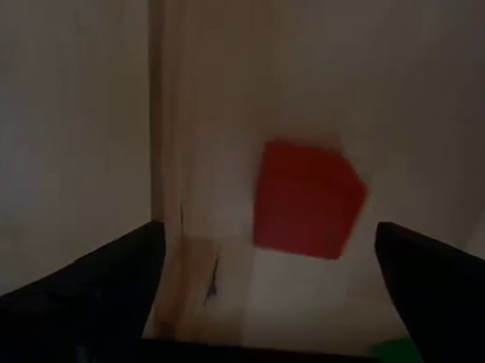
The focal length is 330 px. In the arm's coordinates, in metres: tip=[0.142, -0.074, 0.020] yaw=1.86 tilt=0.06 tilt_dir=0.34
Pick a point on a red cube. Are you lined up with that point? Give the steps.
Red cube: pixel (308, 198)
Where the gripper would land: (272, 227)
Error right in the picture ≈ 0.012 m
Error up in the picture ≈ 0.011 m
Picture right, in the arm's axes = (cos(yaw), sin(yaw)) = (cos(1.86), sin(1.86)) = (-0.285, 0.958)
Picture up, in the arm's axes = (-sin(yaw), cos(yaw)) = (-0.958, -0.285)
Move = error right * picture right + error up * picture up = 0.012 * (-0.285, 0.958) + 0.011 * (-0.958, -0.285) = (-0.014, 0.008) m
Target = tip + move = (0.142, -0.074) + (-0.014, 0.008) = (0.128, -0.066) m
Length of the move = sqrt((-0.014)^2 + 0.008^2) = 0.016 m
Lined up (within 0.02 m)? 0.016 < 0.02, so yes
